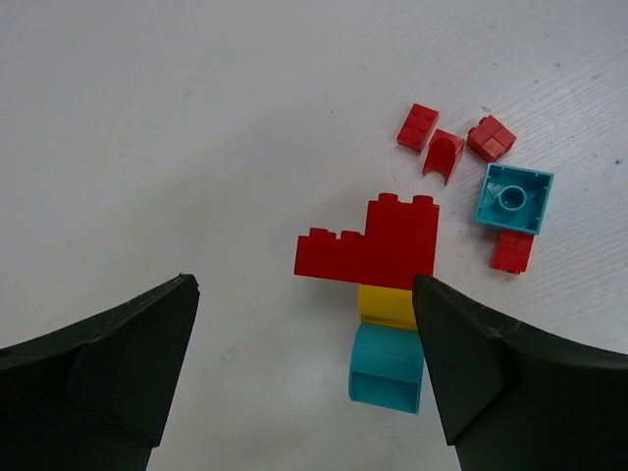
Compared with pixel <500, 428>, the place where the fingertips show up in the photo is higher.
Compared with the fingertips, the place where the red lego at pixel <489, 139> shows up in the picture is higher.
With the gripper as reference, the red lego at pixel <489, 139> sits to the right.
